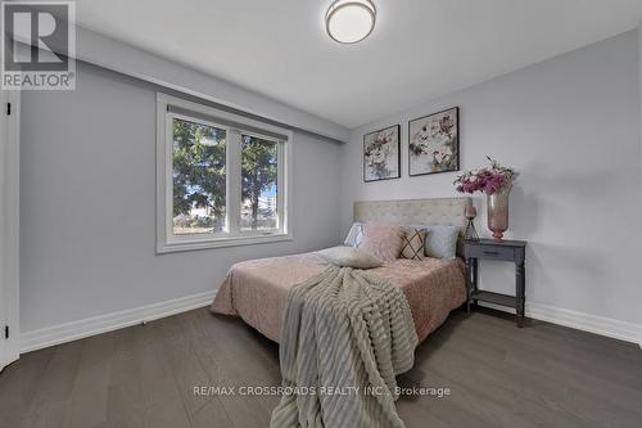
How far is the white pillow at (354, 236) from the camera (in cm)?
320.1
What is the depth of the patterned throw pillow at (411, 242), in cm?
254.5
